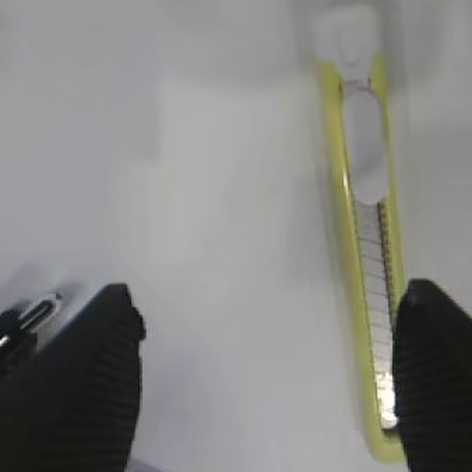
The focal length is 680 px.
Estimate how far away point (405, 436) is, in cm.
11.3
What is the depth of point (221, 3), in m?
0.16
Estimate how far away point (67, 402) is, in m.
0.08
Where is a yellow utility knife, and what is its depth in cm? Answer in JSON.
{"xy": [347, 30], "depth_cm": 15.4}
